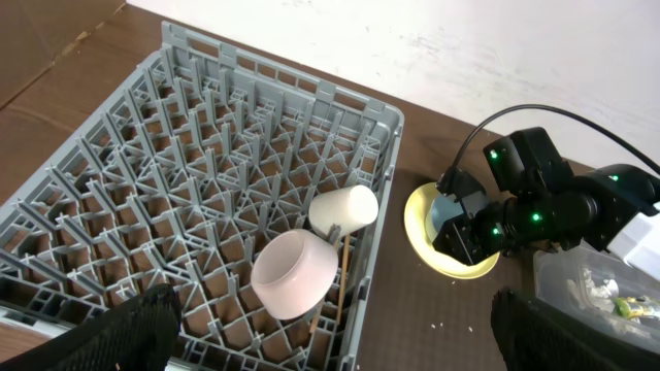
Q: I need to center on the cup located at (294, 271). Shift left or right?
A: I'm going with left.
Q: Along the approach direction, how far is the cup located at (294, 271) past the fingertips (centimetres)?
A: 23.9 centimetres more.
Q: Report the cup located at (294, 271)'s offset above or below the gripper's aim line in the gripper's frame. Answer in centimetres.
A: It's 19.2 centimetres down in the gripper's frame.
